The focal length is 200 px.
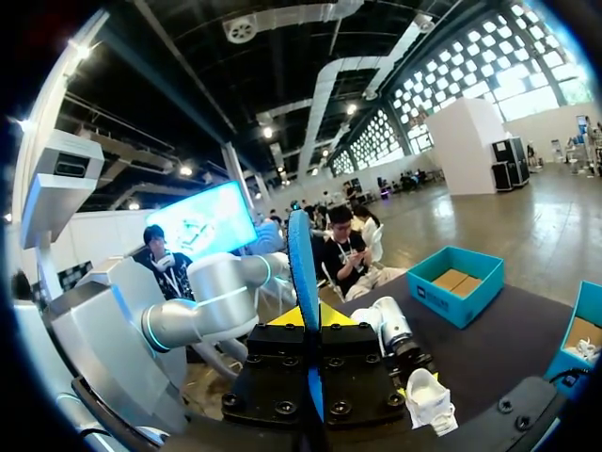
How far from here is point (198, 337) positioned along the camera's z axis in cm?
32.1

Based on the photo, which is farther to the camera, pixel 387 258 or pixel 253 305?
pixel 387 258

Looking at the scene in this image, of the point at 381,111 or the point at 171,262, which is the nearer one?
the point at 171,262

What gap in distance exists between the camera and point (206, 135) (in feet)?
16.47

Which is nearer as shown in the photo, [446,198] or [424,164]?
[446,198]

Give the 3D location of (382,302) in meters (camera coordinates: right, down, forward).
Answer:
(0.243, 0.254, 0.646)

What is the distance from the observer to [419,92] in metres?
5.10

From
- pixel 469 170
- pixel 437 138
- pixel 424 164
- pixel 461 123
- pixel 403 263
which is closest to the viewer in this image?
pixel 403 263

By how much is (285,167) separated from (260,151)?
4.086ft

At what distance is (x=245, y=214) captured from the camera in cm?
188.3

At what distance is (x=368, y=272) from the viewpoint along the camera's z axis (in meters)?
1.69

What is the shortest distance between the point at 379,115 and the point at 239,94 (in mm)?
5599

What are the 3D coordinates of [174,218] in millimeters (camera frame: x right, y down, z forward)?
(-1326, -120, 1537)

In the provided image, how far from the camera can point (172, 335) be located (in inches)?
11.85

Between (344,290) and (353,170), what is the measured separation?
715.4 centimetres

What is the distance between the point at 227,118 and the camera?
5.01m

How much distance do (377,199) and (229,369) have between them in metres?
7.77

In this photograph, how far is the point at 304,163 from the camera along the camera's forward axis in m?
7.63

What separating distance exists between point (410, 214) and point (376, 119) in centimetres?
464.2

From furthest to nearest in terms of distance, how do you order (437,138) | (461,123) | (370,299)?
1. (437,138)
2. (461,123)
3. (370,299)

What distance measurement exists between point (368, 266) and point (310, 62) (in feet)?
17.87

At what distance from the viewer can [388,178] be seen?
25.272 feet

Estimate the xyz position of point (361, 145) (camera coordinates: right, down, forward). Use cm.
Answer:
(205.2, -372.7, 784.3)
